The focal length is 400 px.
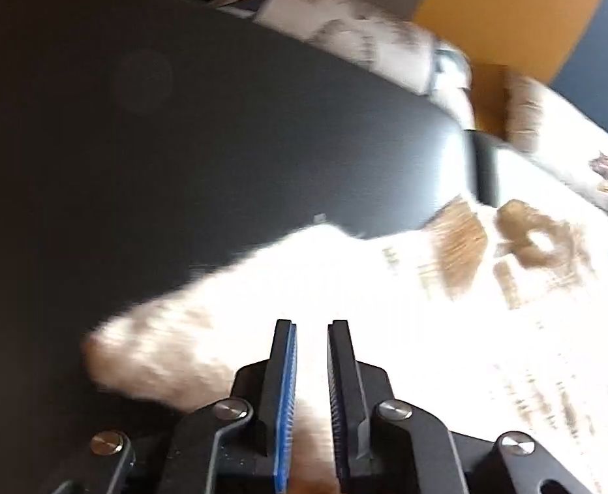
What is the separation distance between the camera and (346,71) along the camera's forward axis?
0.396 m

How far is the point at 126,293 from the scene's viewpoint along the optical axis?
0.216 m

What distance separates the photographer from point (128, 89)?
29.2 cm

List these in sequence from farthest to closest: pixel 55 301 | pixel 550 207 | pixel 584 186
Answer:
pixel 584 186 → pixel 550 207 → pixel 55 301

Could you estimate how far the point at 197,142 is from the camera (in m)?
0.285

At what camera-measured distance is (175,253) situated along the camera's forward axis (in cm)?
23.8

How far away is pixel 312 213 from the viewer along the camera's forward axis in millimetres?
285

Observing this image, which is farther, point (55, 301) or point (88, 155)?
point (88, 155)

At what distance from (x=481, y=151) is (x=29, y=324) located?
1.447 ft

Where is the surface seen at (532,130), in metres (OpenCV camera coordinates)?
(0.480, -0.239, 0.720)

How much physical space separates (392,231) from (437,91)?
46.6 cm

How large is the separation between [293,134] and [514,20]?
0.784 meters

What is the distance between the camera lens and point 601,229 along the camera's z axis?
425 mm

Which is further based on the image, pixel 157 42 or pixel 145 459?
pixel 157 42

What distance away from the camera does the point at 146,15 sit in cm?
34.8

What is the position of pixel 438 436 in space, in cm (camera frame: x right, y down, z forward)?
(2.5, 3.7, 6.8)

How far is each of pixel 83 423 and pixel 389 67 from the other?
0.655m

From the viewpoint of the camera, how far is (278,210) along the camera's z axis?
27.8cm

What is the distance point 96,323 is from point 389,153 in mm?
273

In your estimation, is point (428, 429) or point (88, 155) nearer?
point (428, 429)

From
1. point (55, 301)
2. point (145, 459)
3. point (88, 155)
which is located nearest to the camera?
point (145, 459)

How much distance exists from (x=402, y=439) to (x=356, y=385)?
0.84 inches

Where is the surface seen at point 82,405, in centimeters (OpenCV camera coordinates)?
(-11.6, 8.5, 17.7)
